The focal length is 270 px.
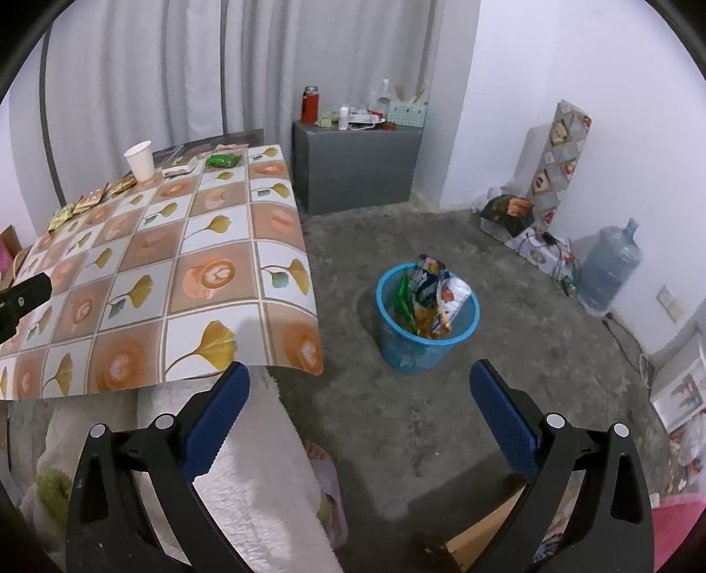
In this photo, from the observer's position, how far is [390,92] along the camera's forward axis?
3.459 feet

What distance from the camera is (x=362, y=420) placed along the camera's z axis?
1.998 feet

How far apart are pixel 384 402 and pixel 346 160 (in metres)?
0.963

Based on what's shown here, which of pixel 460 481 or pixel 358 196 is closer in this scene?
pixel 460 481

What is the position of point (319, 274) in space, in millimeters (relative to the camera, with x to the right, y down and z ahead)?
(-140, -60, 940)

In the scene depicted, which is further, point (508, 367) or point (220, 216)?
point (508, 367)

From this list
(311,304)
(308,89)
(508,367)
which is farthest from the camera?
(308,89)

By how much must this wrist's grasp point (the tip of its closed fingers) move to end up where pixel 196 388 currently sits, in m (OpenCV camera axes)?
(-0.150, 0.050, 0.078)

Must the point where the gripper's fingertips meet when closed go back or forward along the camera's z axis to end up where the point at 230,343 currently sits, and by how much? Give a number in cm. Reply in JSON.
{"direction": "forward", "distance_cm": 8.7}

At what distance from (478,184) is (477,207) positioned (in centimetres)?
13.1

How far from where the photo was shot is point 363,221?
1.220 m

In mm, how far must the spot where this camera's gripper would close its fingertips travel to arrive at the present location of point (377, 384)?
588

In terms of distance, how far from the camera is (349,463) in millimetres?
531

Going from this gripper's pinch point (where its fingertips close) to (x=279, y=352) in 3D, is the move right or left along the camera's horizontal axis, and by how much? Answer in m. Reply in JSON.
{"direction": "left", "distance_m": 0.071}

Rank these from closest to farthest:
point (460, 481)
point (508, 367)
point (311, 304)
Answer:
point (311, 304), point (460, 481), point (508, 367)

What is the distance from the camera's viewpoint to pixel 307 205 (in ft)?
3.934

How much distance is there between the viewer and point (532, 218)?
111.2 cm

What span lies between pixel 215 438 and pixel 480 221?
153.9 cm

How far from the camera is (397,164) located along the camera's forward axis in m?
1.214

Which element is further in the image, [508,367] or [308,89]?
[308,89]

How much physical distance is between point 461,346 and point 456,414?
0.228 metres

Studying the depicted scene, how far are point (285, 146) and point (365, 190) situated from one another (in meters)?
0.452

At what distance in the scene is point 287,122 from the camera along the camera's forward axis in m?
1.089

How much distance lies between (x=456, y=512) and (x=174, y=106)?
5.709 ft

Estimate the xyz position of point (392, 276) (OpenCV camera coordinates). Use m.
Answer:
(0.081, -0.040, 0.687)

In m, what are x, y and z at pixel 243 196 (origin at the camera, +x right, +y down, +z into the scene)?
(-0.186, -0.152, 0.393)

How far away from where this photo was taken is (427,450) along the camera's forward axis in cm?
56.9
